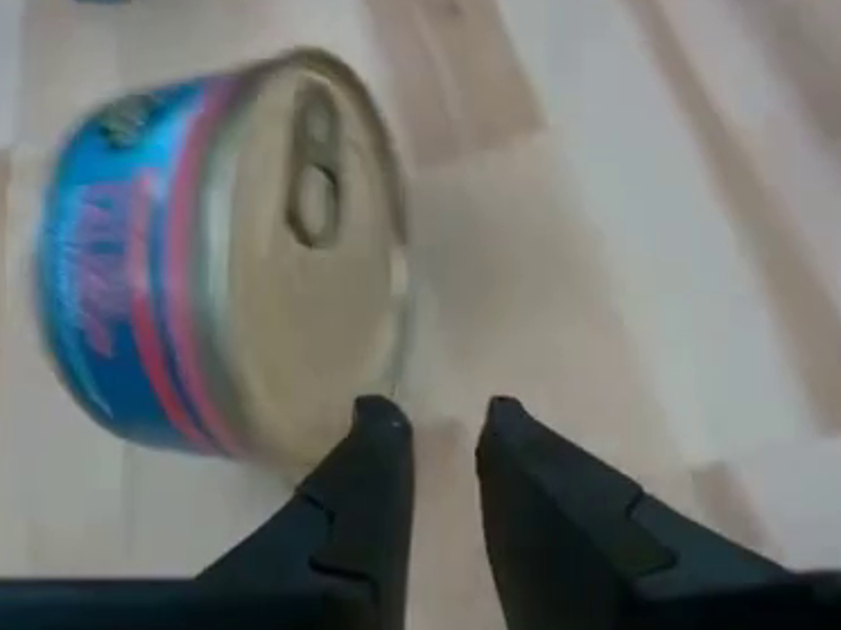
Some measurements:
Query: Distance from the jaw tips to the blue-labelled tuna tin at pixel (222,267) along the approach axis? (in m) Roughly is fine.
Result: About 0.02m
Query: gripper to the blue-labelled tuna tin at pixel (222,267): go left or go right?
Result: Left
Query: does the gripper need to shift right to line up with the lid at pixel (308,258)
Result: No
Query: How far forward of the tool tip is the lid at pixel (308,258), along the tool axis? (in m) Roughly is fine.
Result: About 0.04m
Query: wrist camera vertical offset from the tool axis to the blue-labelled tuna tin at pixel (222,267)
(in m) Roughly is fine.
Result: Up by 0.02m
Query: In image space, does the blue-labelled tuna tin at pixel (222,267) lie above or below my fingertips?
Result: Above
